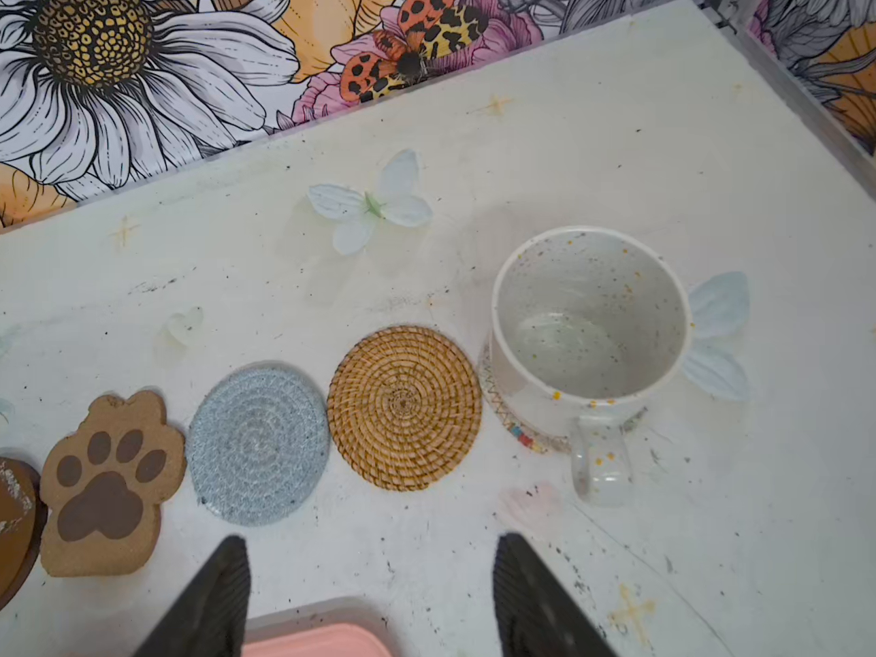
### Would a gripper nudging the speckled white mug straight to the image's vertical midline push it right or left?
left

### Are both of these false from the camera's view: 'the speckled white mug is left of the gripper' and 'the gripper is right of the speckled white mug'?
yes

### Would someone who claims the grey-blue woven round coaster seen at (258, 431) lies right of the image centre be mistaken?
yes

### Which side should I shove the tan cork paw-shaped coaster seen at (113, 468) from, left or right, so it slides out of the frame across the more distant side edge?
left

